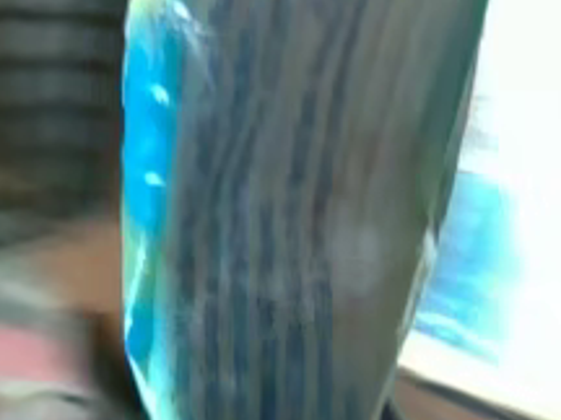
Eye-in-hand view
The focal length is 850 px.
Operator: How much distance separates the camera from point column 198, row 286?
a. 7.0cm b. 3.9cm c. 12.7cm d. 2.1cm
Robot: a
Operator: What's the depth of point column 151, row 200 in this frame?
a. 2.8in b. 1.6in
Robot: a
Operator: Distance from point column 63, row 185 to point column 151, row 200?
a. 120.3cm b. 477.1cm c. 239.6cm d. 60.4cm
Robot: d
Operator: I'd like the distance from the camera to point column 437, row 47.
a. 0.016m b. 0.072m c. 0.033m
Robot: b
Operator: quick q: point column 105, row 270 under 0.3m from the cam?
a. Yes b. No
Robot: b
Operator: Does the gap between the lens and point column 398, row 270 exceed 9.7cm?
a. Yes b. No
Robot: b
